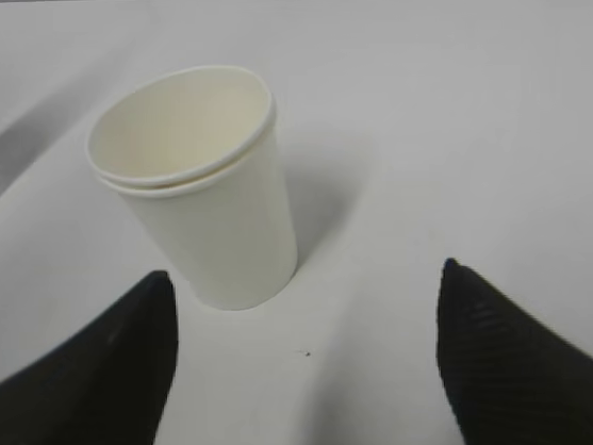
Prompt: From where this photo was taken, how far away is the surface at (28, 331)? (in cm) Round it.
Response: Around 27 centimeters.

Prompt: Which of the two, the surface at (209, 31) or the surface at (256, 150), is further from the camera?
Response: The surface at (209, 31).

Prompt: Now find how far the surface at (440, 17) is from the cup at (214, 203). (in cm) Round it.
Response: Around 29 centimeters.

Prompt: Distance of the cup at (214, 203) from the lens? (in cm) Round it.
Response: Around 19 centimeters.

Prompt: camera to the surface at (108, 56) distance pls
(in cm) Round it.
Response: Around 48 centimeters.

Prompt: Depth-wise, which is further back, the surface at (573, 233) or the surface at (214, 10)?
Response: The surface at (214, 10).

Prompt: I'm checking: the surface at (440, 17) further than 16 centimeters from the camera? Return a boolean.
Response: True

